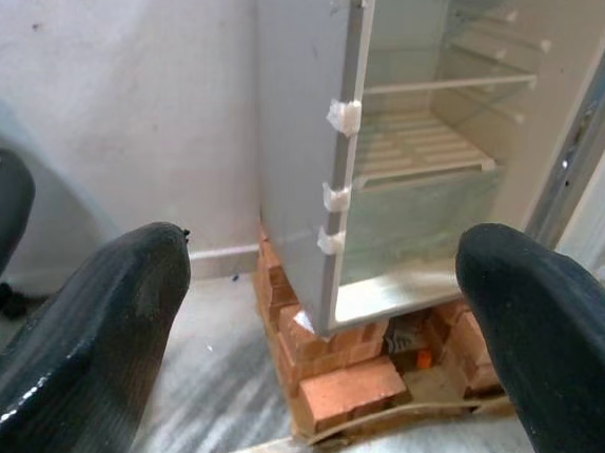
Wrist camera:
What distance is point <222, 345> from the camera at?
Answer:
approximately 39.5 in
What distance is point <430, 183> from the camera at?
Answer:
approximately 29.7 in
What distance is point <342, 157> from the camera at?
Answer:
approximately 21.2 in
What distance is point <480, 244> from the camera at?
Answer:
approximately 3.7 in
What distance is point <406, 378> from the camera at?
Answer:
approximately 36.9 in
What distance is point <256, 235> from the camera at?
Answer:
approximately 45.0 in
